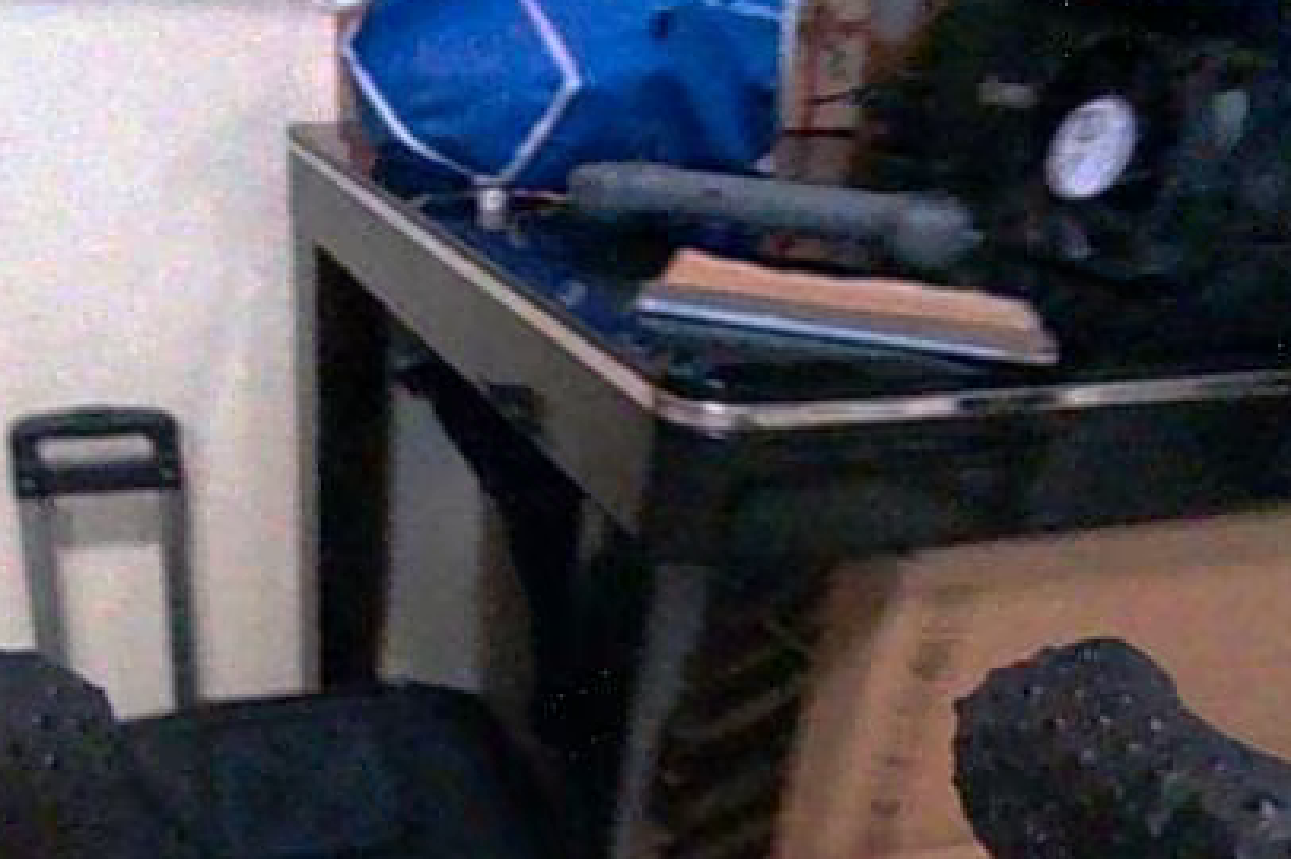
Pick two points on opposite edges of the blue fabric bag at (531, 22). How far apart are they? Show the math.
Real size ≈ 27.1 cm
Endpoints: (360, 22), (787, 22)
Apparent size = 787 - 360 = 427 px
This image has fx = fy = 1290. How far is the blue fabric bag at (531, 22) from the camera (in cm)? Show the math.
Depth = focal length * real size / apparent size = 1290 * 27.1 / 427 = 81.9 cm
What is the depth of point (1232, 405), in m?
0.532
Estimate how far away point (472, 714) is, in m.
1.064
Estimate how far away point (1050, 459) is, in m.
0.514
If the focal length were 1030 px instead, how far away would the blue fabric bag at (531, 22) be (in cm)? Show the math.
Depth = focal length * real size / apparent size = 1030 * 27.1 / 427 = 65.4 cm
